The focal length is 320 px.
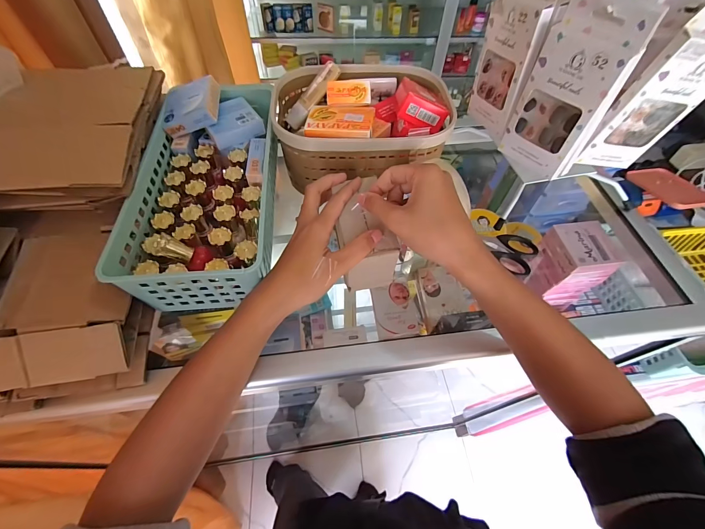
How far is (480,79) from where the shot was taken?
14.33 inches

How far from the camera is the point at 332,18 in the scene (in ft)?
4.723

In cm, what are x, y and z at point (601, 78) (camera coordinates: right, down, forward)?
(20.2, -15.1, 25.8)

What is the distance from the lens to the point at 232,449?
3.807 ft

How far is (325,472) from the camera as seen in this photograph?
1139 mm

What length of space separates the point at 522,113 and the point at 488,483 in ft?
3.942

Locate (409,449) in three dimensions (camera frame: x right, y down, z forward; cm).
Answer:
(21.0, 68.0, 117.4)

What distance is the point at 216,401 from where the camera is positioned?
10.18 inches

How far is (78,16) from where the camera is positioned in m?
0.457

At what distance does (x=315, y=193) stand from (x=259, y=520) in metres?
1.219

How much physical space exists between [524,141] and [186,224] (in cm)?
36.1

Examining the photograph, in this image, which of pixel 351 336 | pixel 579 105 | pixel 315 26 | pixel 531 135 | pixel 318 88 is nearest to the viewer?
pixel 579 105

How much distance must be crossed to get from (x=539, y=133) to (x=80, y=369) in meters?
0.483

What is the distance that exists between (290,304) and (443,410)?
1.157m

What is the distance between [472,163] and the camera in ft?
2.936

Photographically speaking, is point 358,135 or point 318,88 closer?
point 358,135

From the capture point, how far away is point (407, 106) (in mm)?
378

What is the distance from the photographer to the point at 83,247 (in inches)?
12.33

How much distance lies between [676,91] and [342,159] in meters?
0.308

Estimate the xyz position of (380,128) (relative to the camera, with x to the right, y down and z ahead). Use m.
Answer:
(0.035, -0.168, 0.393)

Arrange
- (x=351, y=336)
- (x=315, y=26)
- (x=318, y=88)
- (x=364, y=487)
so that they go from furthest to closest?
(x=315, y=26), (x=364, y=487), (x=351, y=336), (x=318, y=88)

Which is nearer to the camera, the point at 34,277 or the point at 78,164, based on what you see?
the point at 34,277

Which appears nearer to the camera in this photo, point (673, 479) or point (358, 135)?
point (673, 479)
